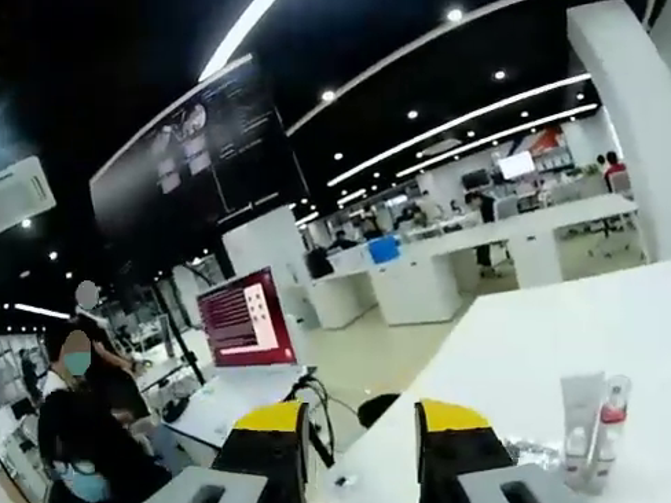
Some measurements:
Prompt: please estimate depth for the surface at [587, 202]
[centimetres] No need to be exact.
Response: 209 cm.

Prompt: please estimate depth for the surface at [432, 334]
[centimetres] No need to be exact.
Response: 264 cm.

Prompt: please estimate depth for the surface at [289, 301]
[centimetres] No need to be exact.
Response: 463 cm.

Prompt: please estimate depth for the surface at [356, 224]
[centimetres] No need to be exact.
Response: 511 cm.

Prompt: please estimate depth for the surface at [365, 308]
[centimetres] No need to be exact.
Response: 411 cm.

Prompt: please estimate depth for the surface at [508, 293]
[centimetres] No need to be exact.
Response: 100 cm.

